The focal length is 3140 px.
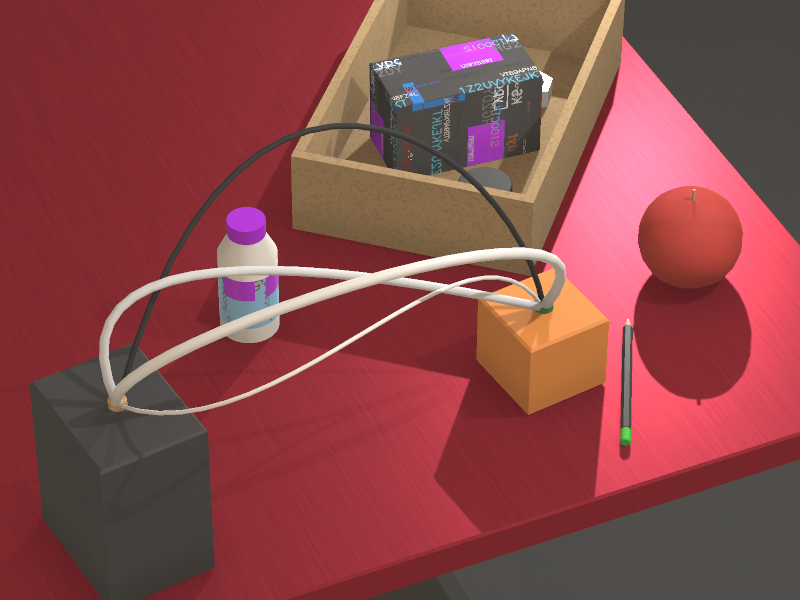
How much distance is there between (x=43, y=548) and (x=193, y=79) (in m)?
0.570

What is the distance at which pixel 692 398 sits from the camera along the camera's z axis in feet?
7.874

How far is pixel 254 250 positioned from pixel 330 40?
15.84 inches

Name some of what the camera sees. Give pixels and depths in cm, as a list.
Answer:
- bottle (248, 289): 241.0 cm
- pencil (626, 384): 240.0 cm

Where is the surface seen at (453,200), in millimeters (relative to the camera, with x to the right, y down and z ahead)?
(42, -79, 2482)

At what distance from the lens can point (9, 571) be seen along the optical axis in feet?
7.411

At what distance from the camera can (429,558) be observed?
7.479 feet

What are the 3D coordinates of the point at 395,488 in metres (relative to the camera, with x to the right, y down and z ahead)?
(-0.003, 0.139, 2.325)

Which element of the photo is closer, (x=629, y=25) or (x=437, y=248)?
(x=437, y=248)

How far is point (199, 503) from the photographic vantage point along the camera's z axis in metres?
2.211

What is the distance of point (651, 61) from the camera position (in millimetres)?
3736

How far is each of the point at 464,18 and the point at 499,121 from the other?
17.8 centimetres

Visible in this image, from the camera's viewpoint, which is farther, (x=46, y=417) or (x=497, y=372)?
(x=497, y=372)

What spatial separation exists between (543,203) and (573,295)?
136mm

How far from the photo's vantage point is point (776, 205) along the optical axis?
3532 millimetres

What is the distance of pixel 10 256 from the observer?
252.4 centimetres

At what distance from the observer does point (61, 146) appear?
2632mm
